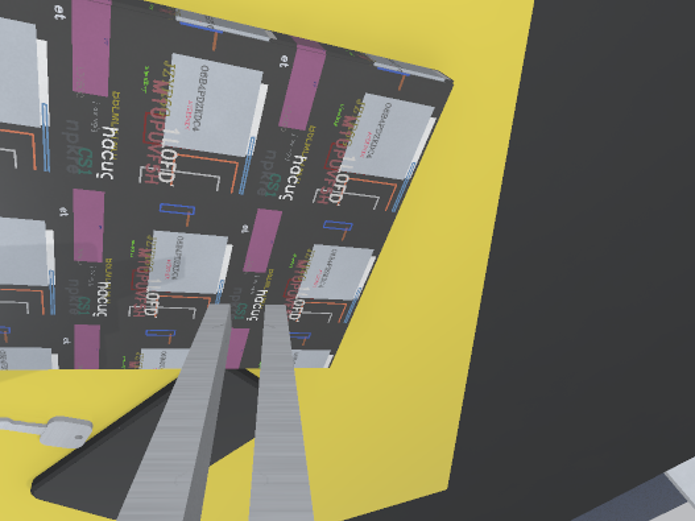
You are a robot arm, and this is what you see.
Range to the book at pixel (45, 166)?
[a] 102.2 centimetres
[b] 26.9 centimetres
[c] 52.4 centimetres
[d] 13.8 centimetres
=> [d] 13.8 centimetres
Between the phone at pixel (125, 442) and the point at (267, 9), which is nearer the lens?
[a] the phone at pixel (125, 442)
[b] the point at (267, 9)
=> [b] the point at (267, 9)
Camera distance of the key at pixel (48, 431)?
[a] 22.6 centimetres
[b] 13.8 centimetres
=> [a] 22.6 centimetres
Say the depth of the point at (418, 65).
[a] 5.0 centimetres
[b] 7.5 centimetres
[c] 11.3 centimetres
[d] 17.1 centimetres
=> [d] 17.1 centimetres
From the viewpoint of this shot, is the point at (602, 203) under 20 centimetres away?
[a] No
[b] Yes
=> [a] No
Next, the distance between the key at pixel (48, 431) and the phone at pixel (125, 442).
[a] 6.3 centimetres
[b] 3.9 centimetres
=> [b] 3.9 centimetres
